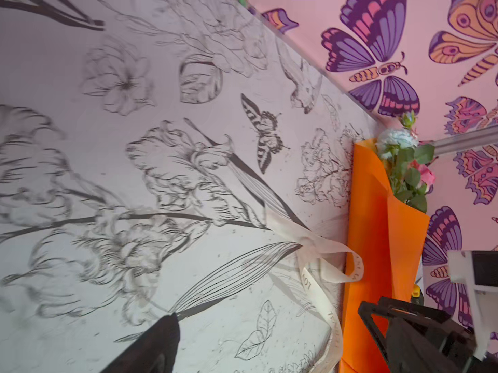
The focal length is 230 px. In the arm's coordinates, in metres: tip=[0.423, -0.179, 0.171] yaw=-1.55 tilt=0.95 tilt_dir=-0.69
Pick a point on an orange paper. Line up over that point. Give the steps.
Orange paper: at (388, 227)
Where the gripper would land: (160, 287)
Gap right in the picture: about 0.305 m
Gap up in the picture: about 0.060 m
Picture right, in the arm's axes = (cos(yaw), sin(yaw)) = (cos(-1.55), sin(-1.55)) = (0.021, -1.000)
Picture up, in the arm's axes = (-sin(yaw), cos(yaw)) = (1.000, 0.021)
Move = gap right * picture right + gap up * picture up = 0.305 * (0.021, -1.000) + 0.060 * (1.000, 0.021) = (0.066, -0.304) m
New position = tip + move = (0.423, -0.179) + (0.066, -0.304) = (0.489, -0.483) m
Distance to move = sqrt(0.066^2 + (-0.304)^2) = 0.311 m
Lined up before moving (within 0.02 m)? 0.311 >= 0.02, so no
